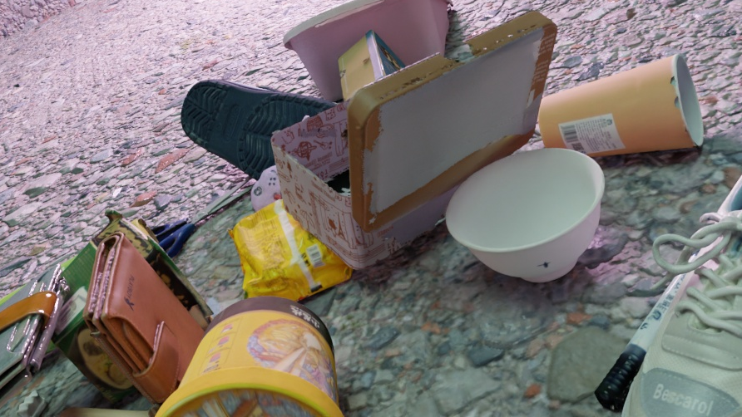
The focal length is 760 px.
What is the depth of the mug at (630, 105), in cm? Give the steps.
Opposite edges: (542, 140), (697, 95)
Actual size: about 13.8 cm
Size in the image = sqrt((697 - 542)^2 + (140 - 95)^2) = 161 px
Depth = focal length * actual size / size in the image = 760 * 13.8 / 161 = 65.1 cm
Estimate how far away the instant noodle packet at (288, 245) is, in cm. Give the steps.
Opposite edges: (245, 296), (336, 255)
Actual size: about 9.1 cm
Size in the image = sqrt((336 - 245)^2 + (296 - 255)^2) = 100 px
Depth = focal length * actual size / size in the image = 760 * 9.1 / 100 = 69.2 cm
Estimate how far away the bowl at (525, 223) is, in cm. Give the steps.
Opposite edges: (445, 214), (600, 214)
Actual size: about 11.5 cm
Size in the image = 600 - 445 = 155 px
Depth = focal length * actual size / size in the image = 760 * 11.5 / 155 = 56.4 cm
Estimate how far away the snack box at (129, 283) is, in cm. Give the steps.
Opposite edges: (62, 267), (177, 381)
Actual size: about 13.5 cm
Size in the image = sqrt((177 - 62)^2 + (381 - 267)^2) = 162 px
Depth = focal length * actual size / size in the image = 760 * 13.5 / 162 = 63.3 cm
